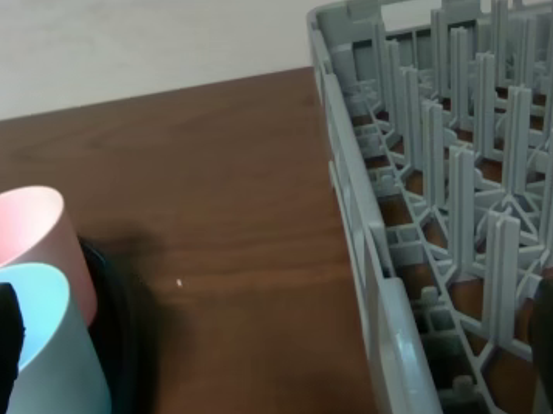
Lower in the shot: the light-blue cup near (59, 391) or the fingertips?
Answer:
the light-blue cup near (59, 391)
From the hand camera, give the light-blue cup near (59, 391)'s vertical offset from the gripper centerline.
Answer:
112mm down
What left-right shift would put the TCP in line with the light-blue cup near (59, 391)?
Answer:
91mm left
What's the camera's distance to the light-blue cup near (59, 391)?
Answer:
210mm
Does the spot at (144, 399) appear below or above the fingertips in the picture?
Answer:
below
